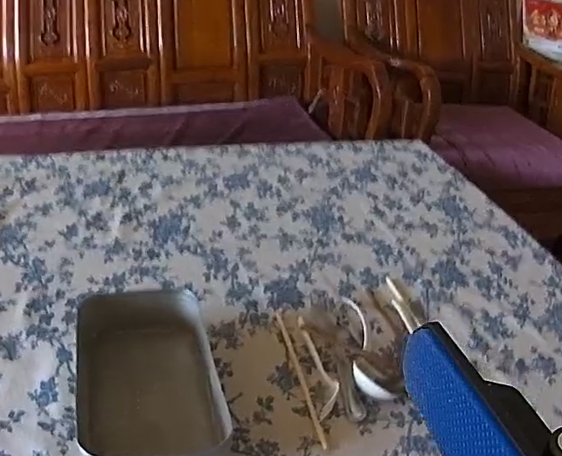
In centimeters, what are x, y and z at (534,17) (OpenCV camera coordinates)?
(100.2, -76.5, 178.5)

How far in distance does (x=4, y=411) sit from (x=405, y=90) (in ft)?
3.863

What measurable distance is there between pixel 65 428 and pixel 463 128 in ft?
4.467

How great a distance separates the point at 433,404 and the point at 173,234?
2.168 ft

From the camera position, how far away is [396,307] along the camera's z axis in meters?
0.638

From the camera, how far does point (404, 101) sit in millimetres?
1324

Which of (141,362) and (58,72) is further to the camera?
(58,72)

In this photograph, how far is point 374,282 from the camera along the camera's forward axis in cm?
68.0

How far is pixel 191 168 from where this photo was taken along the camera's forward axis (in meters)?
0.939

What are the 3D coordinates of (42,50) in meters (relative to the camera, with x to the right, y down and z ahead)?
(-0.713, -0.538, 1.447)

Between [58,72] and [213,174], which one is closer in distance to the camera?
[213,174]

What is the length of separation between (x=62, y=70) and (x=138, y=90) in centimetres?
24.5

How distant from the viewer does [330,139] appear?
1.419m

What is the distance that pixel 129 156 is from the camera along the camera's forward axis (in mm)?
963

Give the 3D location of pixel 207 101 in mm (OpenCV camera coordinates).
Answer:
(-223, -390, 1621)

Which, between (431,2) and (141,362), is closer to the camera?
(141,362)

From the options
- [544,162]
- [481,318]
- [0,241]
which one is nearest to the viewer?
[481,318]

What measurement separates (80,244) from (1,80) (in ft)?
3.457

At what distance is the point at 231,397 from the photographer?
19.65 inches

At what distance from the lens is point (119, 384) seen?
493 millimetres

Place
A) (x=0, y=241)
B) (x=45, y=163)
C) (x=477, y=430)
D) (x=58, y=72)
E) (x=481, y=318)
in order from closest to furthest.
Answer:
1. (x=477, y=430)
2. (x=481, y=318)
3. (x=0, y=241)
4. (x=45, y=163)
5. (x=58, y=72)

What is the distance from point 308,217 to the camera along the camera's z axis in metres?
0.816

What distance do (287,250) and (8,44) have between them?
4.015 feet
